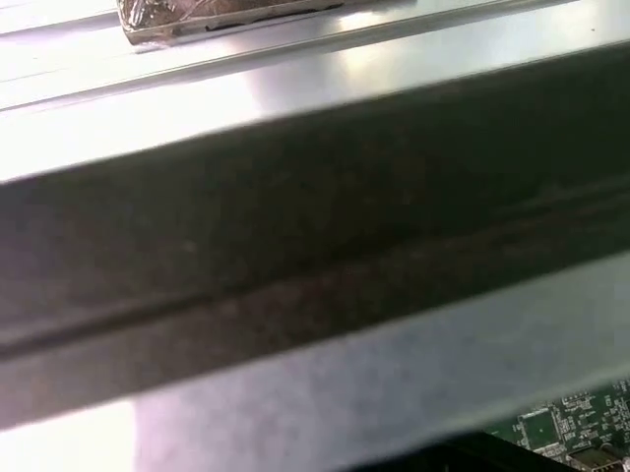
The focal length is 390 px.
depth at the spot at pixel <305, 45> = 212mm
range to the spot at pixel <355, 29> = 215mm
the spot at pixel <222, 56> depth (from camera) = 207mm
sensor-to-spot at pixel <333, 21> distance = 213mm
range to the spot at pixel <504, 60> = 221mm
